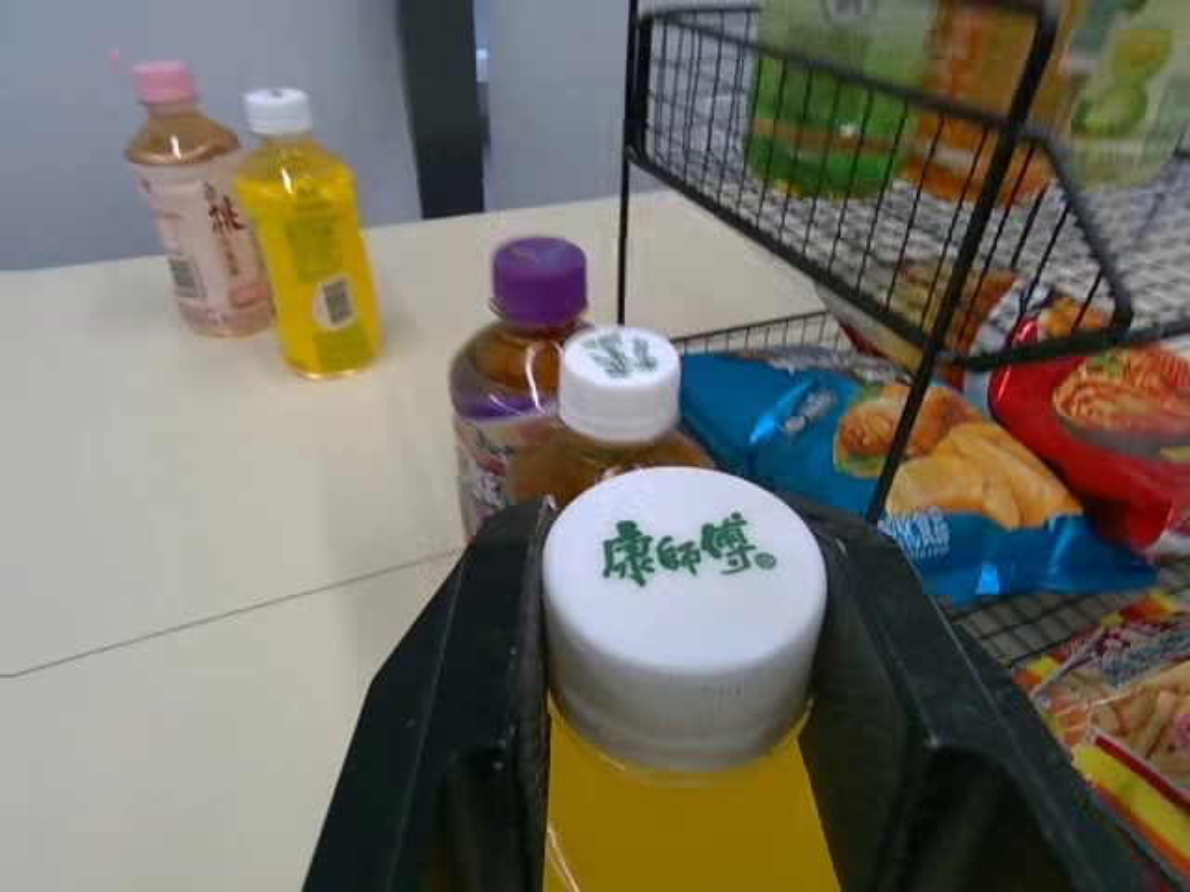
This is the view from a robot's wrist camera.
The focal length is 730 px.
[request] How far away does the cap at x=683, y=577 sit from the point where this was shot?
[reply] It's 7.6cm away.
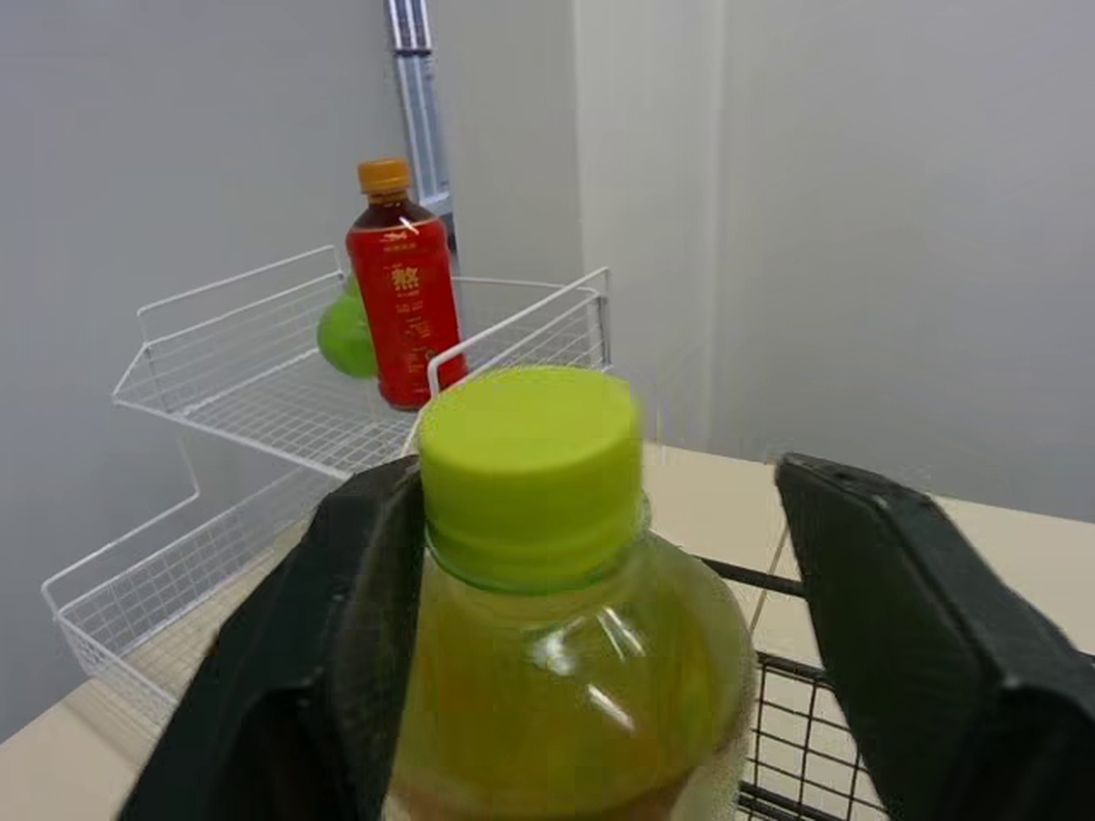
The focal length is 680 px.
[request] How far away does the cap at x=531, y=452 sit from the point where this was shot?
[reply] It's 7.9cm away.
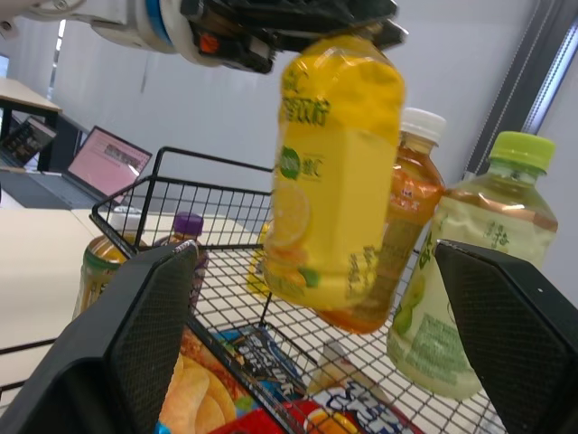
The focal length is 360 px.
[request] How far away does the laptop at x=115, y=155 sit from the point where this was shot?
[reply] It's 117.0cm away.
